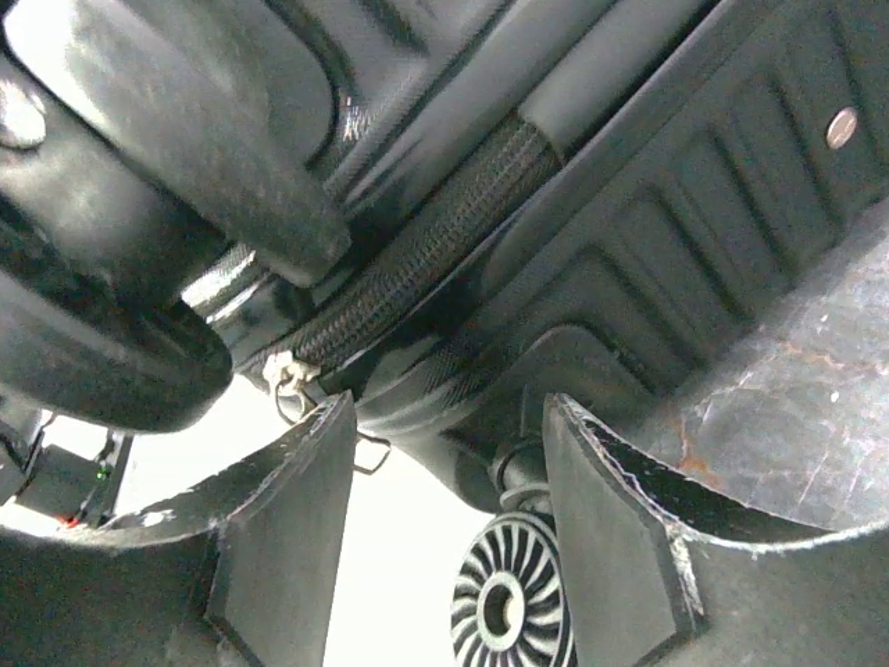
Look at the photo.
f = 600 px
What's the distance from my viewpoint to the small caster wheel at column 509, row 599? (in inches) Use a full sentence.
The small caster wheel at column 509, row 599 is at a depth of 6.2 inches.

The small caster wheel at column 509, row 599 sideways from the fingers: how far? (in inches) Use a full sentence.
Compared with the fingertips, the small caster wheel at column 509, row 599 sits off to the side by 0.6 inches to the right.

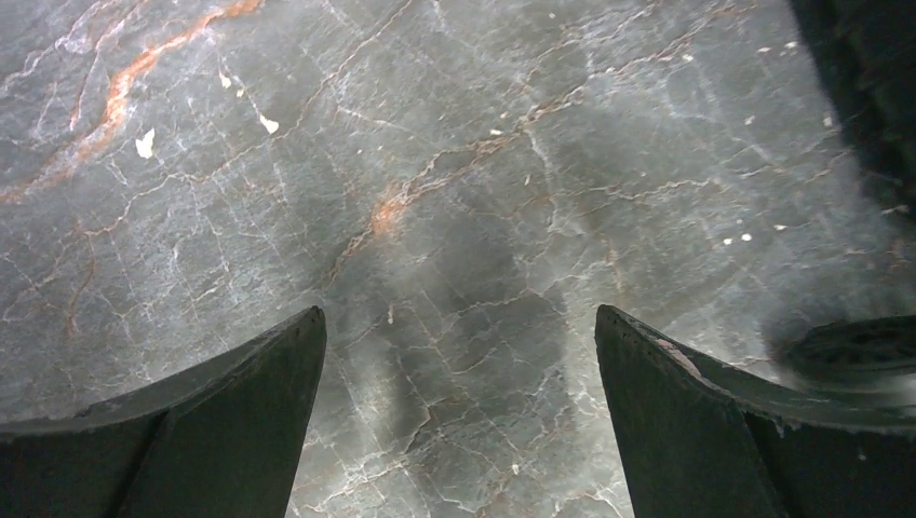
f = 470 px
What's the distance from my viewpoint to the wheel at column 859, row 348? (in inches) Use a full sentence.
The wheel at column 859, row 348 is at a depth of 5.8 inches.

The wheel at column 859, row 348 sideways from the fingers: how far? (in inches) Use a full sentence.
Compared with the fingertips, the wheel at column 859, row 348 sits off to the side by 5.0 inches to the right.

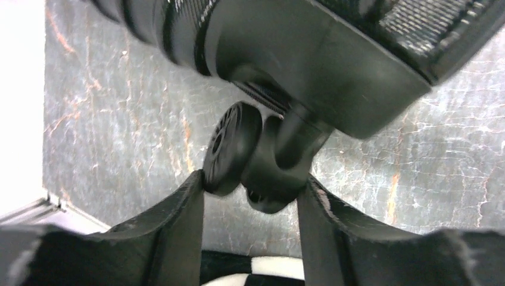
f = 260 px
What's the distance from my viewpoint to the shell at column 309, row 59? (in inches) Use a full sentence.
The shell at column 309, row 59 is at a depth of 3.2 inches.

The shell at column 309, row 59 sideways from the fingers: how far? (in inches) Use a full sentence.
Compared with the fingertips, the shell at column 309, row 59 sits off to the side by 0.7 inches to the right.

